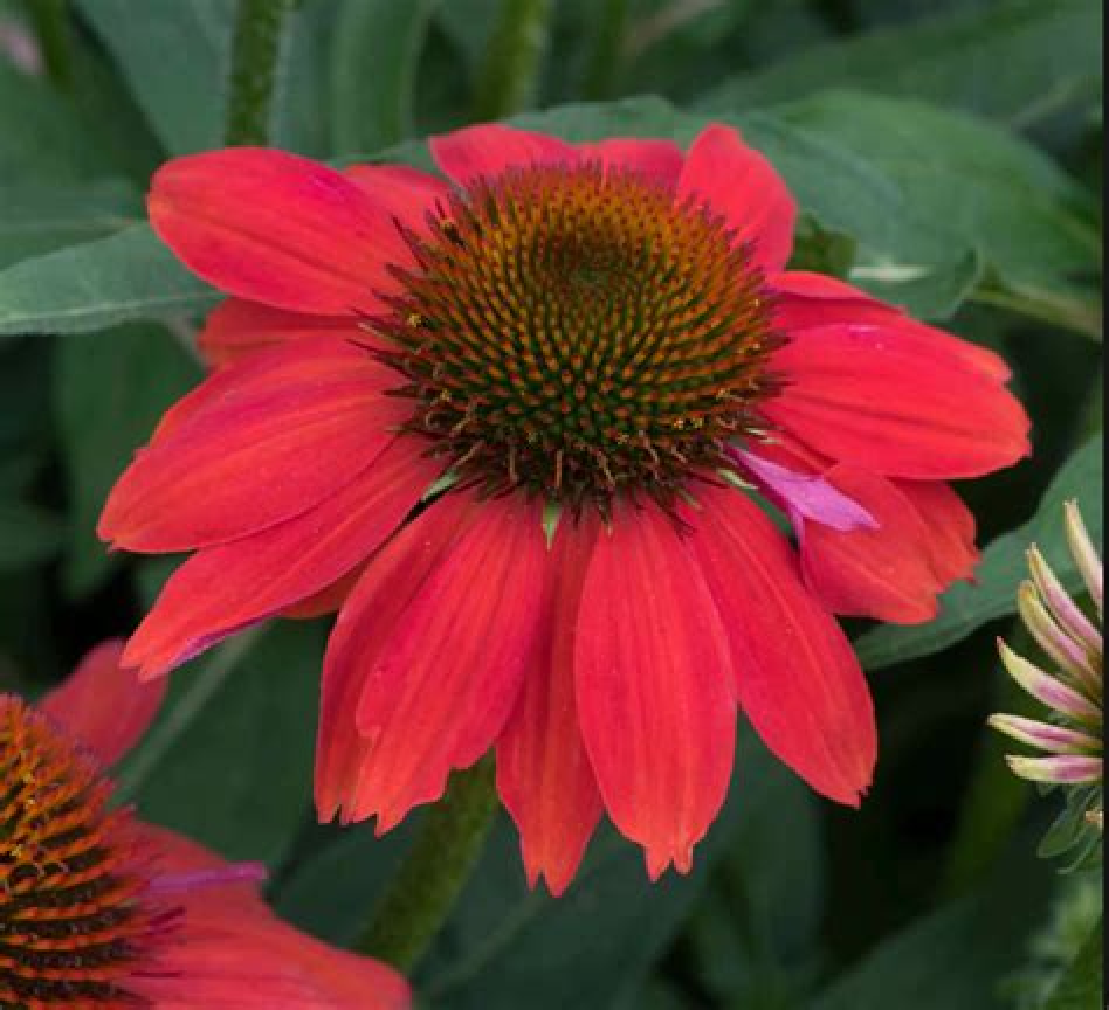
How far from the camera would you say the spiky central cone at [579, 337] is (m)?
0.268 m.
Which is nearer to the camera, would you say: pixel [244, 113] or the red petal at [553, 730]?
The red petal at [553, 730].
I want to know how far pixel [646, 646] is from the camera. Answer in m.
0.257 m.
